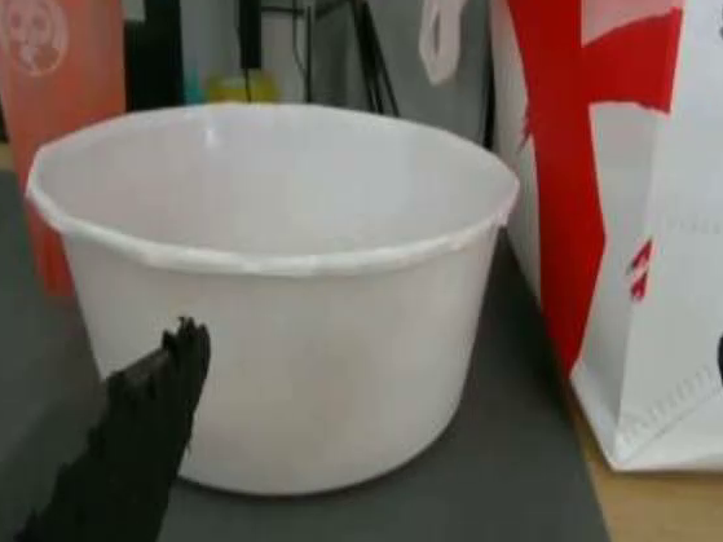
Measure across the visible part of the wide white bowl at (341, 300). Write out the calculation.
True size ≈ 16.7 cm
Edges: (78, 300), (484, 300)
Apparent size = 484 − 78 = 406 px
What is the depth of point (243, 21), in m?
1.378
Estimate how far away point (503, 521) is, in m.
0.275
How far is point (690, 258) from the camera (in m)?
0.276
